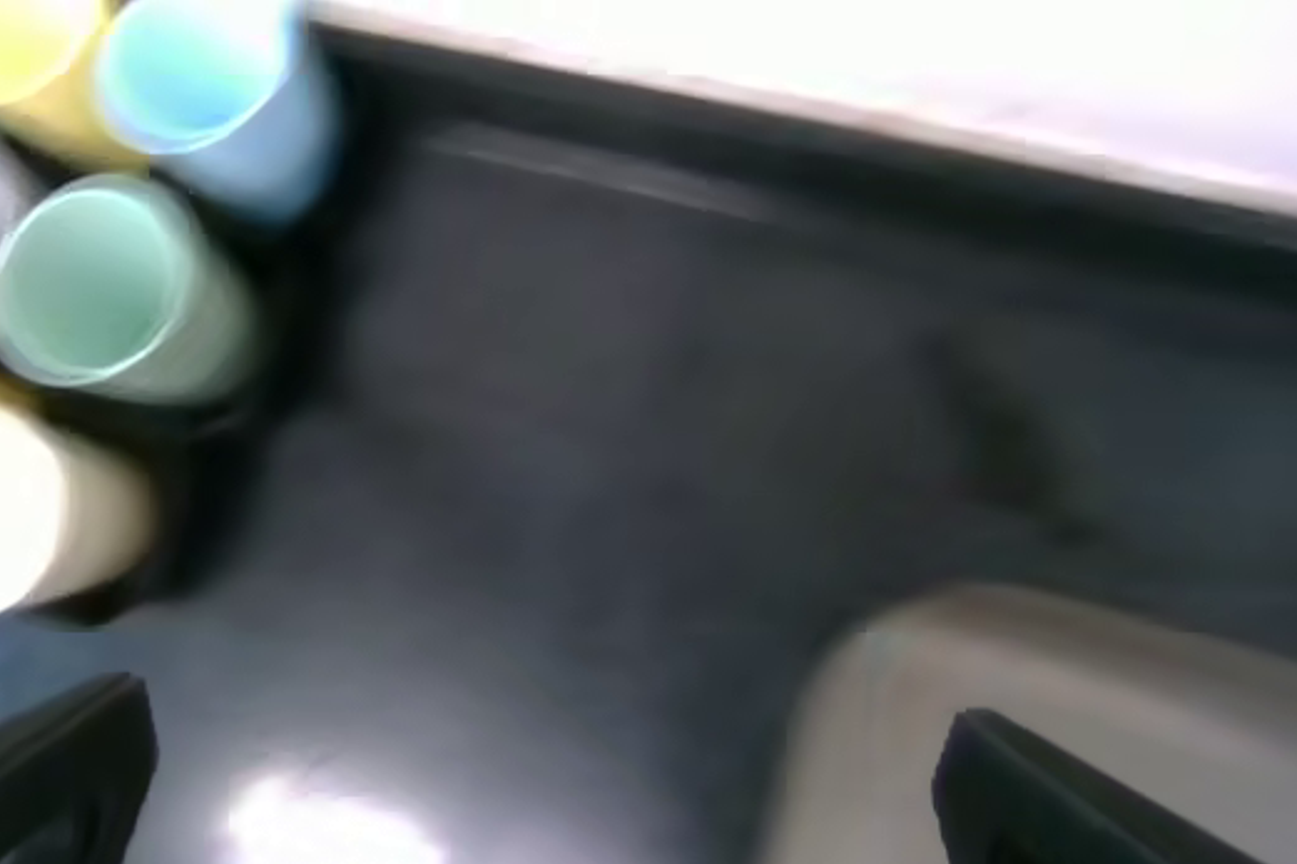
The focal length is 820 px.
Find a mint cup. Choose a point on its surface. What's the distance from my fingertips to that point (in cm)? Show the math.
Where the fingertips would meet: pixel (546, 740), depth ≈ 9.7 cm
Mint cup: pixel (125, 319), depth ≈ 32.2 cm
Forward = object depth − fingertip depth = 32.2 − 9.7 = 22.5 cm
Right of the fingertips ≈ -16.6 cm
Down from the fingertips ≈ -8.7 cm
Distance = √(forward² + right² + down²) = √(22.5² + (-16.6)² + (-8.7)²) = 29.3 cm
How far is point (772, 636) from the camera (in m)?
0.322
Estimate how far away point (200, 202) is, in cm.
32.8
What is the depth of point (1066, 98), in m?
0.268
